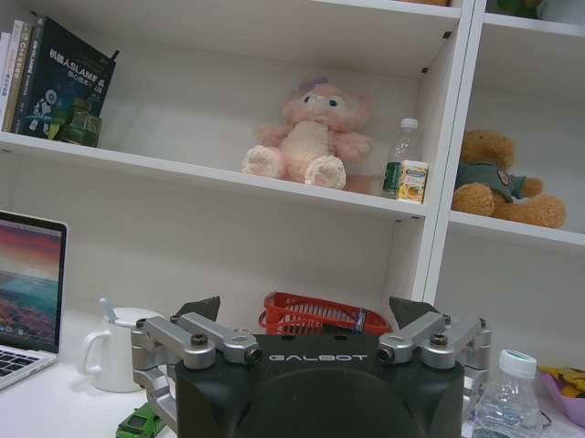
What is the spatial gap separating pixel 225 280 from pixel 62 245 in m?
0.41

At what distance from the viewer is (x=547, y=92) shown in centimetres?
78.8

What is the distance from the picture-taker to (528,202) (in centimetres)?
65.0

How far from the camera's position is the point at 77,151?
0.65m

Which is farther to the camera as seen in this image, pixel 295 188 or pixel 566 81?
pixel 566 81

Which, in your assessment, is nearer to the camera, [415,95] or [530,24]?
[530,24]

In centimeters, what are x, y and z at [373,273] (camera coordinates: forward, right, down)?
(83.9, 19.9, 12.1)

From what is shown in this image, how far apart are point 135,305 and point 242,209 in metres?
0.35

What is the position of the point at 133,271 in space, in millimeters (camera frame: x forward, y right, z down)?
(880, -383, 123)

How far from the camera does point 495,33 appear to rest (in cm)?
62.7

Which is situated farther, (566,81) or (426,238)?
(566,81)

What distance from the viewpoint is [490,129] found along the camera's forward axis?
0.83m

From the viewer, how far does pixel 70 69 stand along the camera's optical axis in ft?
2.62

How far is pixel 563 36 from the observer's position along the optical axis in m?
0.61

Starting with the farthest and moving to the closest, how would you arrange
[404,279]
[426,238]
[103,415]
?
[404,279] > [426,238] > [103,415]

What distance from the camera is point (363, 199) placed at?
2.001 ft

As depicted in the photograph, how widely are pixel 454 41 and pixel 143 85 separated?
715 millimetres

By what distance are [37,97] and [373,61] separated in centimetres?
72.4

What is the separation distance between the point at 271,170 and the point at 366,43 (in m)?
0.34

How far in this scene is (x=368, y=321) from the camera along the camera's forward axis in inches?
31.46

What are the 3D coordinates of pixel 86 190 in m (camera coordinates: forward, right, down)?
(0.896, -0.511, -0.080)

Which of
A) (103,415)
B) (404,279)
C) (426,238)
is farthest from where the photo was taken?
(404,279)

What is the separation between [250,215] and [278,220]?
67mm
